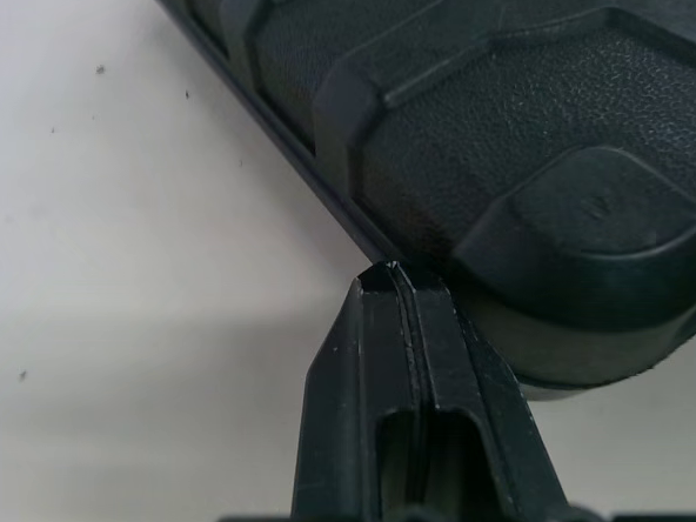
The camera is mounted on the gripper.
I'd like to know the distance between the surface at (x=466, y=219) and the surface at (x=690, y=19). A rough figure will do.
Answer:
2 inches
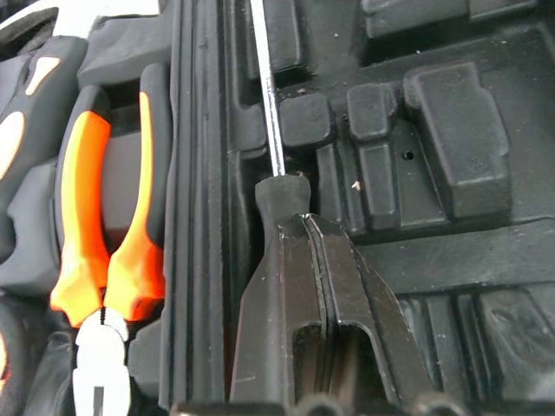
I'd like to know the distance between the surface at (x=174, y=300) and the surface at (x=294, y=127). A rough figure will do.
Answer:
3 inches
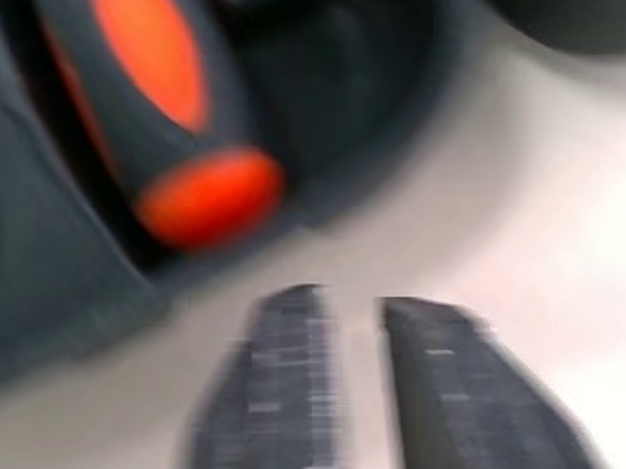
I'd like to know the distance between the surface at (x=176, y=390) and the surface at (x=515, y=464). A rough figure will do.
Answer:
3 inches
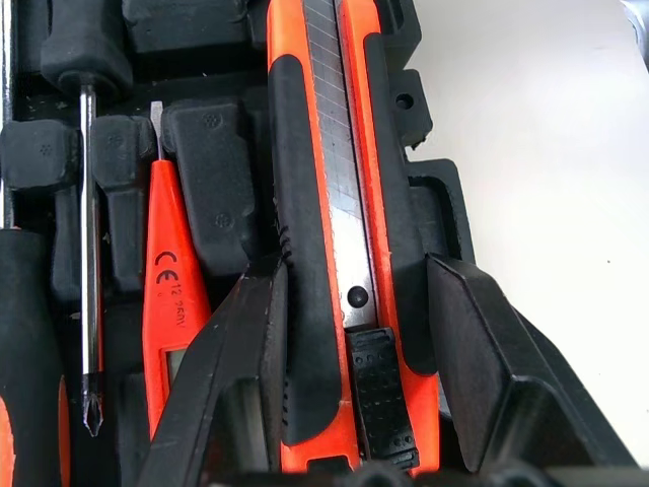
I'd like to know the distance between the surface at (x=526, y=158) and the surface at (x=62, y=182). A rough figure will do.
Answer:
6 inches
